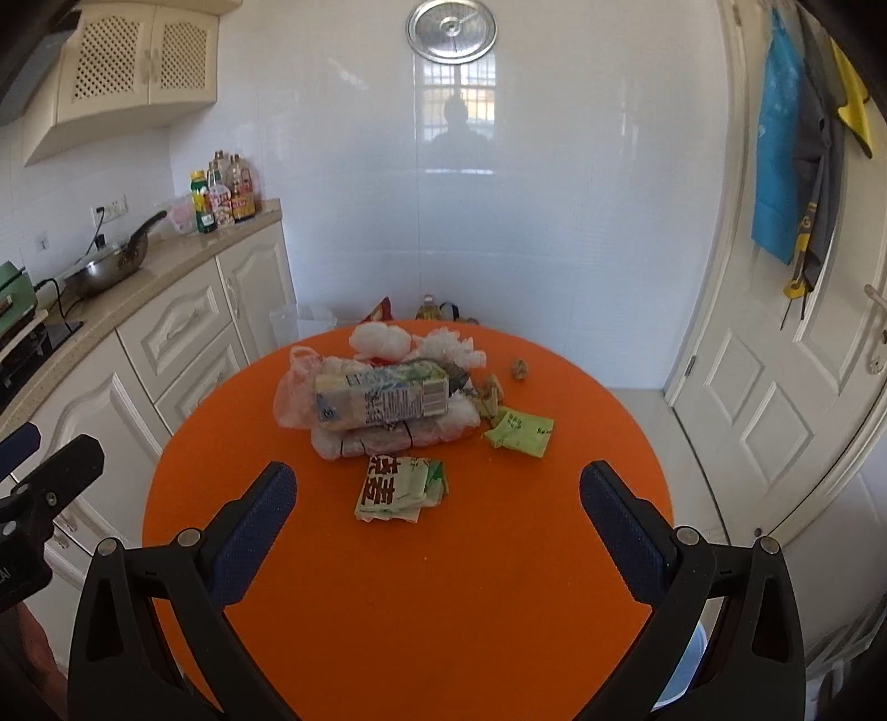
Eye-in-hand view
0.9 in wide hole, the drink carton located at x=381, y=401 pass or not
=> no
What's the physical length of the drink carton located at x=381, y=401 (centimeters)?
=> 13.1
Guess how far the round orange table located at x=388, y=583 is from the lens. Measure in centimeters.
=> 23.2
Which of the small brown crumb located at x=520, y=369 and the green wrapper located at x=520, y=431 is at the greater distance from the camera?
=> small brown crumb
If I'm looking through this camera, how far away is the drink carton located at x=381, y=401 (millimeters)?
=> 312
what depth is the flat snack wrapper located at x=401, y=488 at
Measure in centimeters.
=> 29.8
